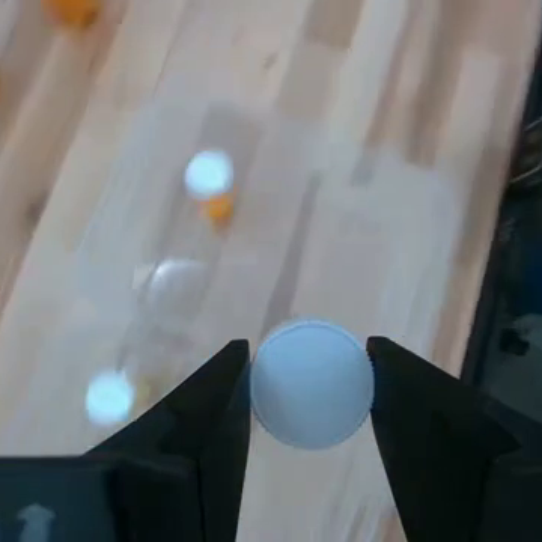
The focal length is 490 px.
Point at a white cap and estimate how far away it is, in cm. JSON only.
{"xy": [312, 375], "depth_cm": 9.9}
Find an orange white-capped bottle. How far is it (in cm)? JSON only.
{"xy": [208, 175], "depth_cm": 29.0}
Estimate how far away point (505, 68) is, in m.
0.383
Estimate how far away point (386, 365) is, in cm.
9.0
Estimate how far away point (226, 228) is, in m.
0.356
